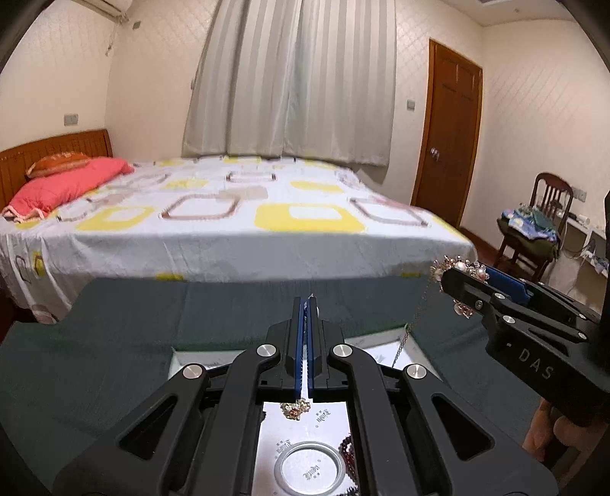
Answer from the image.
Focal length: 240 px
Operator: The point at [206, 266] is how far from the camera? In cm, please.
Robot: 46.4 centimetres
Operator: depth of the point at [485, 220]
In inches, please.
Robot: 79.3 inches
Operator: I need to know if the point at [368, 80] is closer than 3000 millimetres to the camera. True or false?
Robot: true
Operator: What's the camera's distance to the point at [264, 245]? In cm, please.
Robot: 47.8 centimetres
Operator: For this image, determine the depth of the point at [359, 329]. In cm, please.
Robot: 36.6 centimetres
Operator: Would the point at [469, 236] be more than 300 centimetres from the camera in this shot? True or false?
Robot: false
